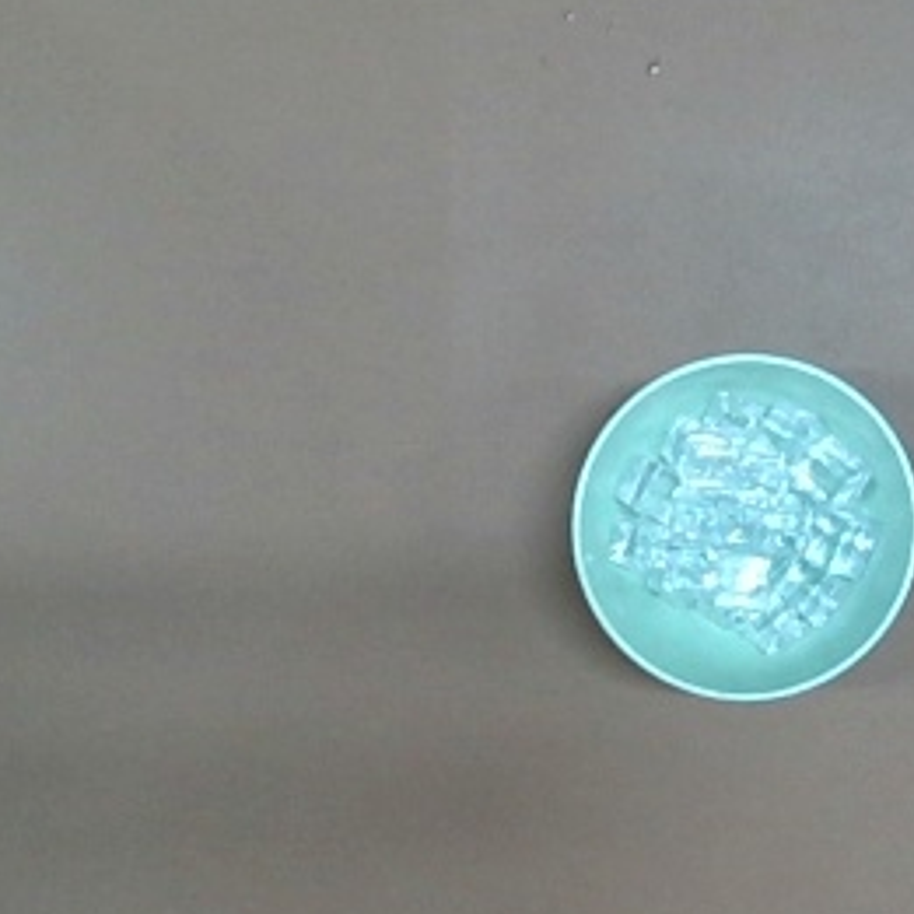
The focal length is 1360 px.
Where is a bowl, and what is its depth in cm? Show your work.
Pixel: (618, 618)
Edges: (747, 355), (747, 702)
Apparent size = 702 − 355 = 347 px
Physical size ≈ 13.8 cm
Depth = focal length × physical size ÷ apparent size = 1360 × 13.8 ÷ 347 = 54.1 cm
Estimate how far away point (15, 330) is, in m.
0.57
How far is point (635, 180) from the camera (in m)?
0.56
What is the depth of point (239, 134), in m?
0.56
